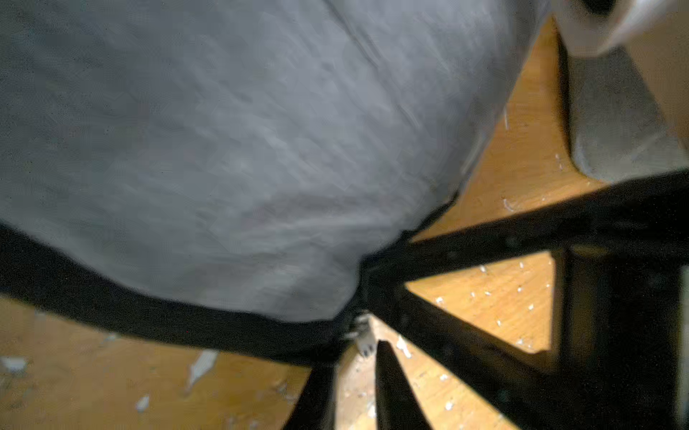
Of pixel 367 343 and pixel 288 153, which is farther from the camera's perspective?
pixel 367 343

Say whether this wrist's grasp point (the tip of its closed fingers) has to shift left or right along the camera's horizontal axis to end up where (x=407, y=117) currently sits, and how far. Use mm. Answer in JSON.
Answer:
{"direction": "right", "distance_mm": 23}

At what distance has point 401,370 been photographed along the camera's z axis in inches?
3.01

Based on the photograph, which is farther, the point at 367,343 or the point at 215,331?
the point at 367,343

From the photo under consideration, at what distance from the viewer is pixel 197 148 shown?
2.65 inches

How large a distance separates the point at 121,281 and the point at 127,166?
3.0 centimetres

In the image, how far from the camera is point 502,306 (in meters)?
0.139

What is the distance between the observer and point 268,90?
0.071 m

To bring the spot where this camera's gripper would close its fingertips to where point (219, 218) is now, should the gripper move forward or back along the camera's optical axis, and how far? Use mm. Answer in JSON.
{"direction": "back", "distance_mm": 23}

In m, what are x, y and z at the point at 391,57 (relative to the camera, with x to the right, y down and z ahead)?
(0.016, -0.051, 0.084)

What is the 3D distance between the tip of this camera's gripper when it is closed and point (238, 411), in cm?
4.1

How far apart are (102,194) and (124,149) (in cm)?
1.2

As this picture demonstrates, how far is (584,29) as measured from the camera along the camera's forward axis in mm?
70

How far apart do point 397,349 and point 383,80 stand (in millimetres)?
105

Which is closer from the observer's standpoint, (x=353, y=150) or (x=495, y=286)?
(x=353, y=150)

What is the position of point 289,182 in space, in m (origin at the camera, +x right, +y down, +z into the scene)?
(-0.018, -0.009, 0.077)

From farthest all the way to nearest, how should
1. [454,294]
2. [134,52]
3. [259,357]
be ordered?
[454,294] → [259,357] → [134,52]

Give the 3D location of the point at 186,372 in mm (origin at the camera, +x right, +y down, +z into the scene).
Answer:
(-51, 47, 76)

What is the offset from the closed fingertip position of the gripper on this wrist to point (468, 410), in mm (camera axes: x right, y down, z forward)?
(64, 46, 31)

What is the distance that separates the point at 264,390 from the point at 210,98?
91 mm

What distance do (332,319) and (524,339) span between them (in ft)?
0.425

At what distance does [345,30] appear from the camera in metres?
0.078

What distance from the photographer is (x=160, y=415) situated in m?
0.073

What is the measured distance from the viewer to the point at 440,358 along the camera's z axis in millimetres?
68

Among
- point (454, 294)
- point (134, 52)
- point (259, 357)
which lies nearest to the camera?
point (134, 52)

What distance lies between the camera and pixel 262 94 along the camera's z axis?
0.231 feet

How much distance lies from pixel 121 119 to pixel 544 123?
21.5 cm
